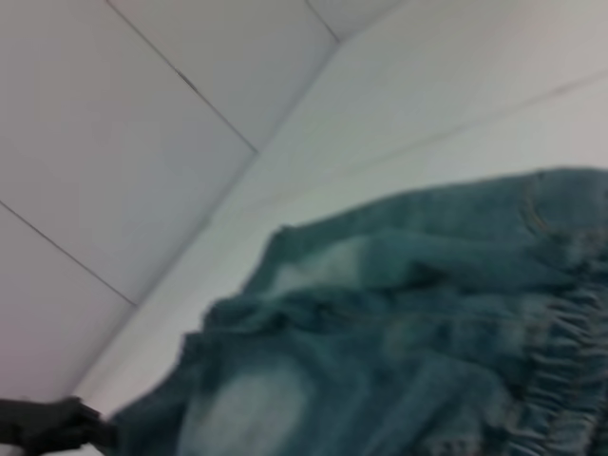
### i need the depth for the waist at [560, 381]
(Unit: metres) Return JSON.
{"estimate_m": 0.297}

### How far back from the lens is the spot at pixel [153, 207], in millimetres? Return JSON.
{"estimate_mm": 1040}

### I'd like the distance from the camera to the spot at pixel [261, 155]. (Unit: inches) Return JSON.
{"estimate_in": 45.0}

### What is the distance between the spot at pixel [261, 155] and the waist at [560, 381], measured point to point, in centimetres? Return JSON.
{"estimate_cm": 90.4}

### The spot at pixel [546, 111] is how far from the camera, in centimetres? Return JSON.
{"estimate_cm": 50.4}

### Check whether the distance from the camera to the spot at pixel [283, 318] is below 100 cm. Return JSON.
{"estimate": true}

